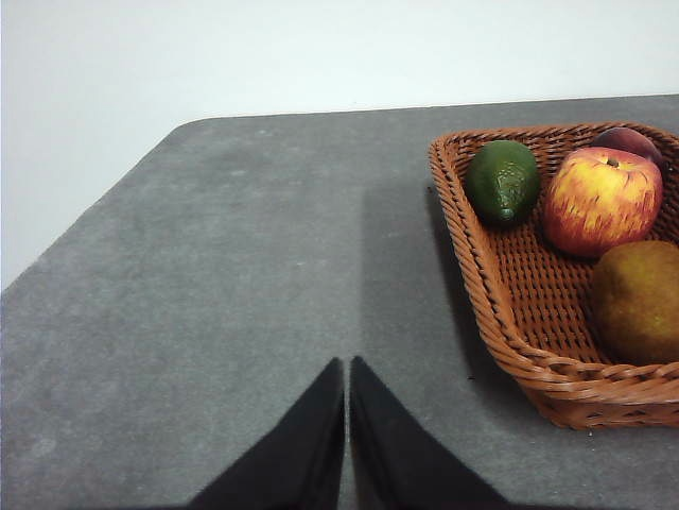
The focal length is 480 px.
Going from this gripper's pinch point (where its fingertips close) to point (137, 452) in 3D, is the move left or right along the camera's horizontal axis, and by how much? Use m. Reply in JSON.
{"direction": "left", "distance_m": 0.106}

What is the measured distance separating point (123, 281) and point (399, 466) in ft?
1.130

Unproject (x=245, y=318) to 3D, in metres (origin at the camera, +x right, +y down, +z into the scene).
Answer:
(-0.069, 0.042, 0.324)

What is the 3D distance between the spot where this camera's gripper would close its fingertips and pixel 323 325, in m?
0.192

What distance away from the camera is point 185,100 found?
2.289 feet

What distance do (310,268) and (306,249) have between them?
0.029 m

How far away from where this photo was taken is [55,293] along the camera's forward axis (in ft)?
1.183

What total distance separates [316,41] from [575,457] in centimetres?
58.9

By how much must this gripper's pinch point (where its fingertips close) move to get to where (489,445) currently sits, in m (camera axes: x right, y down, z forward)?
(0.067, 0.062, 0.110)

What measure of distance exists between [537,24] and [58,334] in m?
0.643

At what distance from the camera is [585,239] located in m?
0.314

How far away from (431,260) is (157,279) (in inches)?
8.23

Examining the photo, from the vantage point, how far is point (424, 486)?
0.070 m

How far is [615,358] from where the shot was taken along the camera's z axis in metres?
0.260

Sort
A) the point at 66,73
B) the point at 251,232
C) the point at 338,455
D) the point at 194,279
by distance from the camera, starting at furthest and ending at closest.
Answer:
the point at 66,73
the point at 251,232
the point at 194,279
the point at 338,455

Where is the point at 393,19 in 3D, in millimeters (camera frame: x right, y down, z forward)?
(59, -308, 632)

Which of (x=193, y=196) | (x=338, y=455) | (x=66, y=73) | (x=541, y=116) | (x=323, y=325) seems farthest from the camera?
(x=66, y=73)

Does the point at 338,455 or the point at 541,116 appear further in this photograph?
the point at 541,116

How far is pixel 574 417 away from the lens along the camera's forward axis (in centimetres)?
21.8

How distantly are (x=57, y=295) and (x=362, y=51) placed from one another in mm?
487

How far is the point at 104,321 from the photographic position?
12.99 inches

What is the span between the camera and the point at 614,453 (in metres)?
0.227

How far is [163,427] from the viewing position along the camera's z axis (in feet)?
0.831

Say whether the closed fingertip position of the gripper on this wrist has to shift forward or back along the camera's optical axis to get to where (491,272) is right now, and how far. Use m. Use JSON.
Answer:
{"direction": "forward", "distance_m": 0.127}

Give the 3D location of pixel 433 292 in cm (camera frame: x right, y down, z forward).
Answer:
(6.0, 2.6, 33.5)

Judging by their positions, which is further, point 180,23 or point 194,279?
point 180,23
